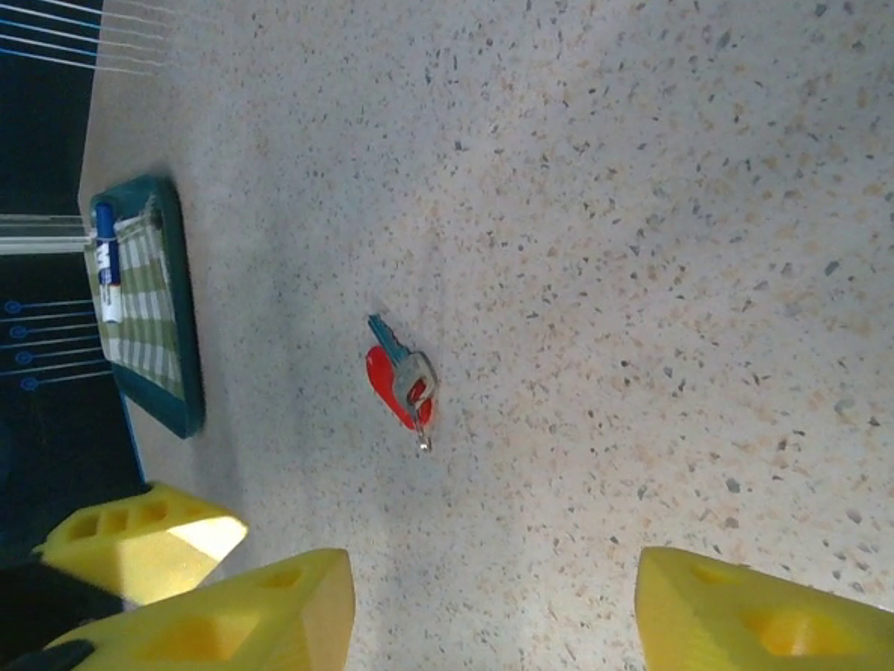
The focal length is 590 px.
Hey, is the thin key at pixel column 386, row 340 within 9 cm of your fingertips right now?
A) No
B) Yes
A) No
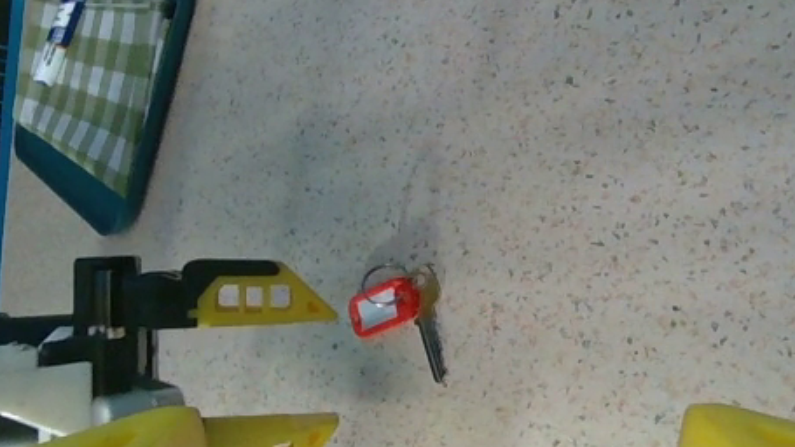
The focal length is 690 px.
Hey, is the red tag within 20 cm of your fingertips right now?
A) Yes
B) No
B) No
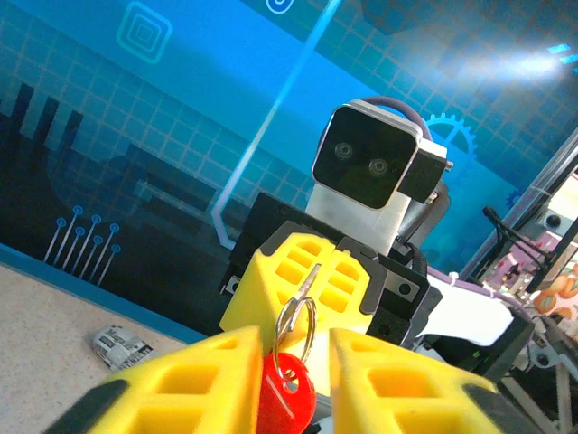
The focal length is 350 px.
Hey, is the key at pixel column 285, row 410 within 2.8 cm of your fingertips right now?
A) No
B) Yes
B) Yes
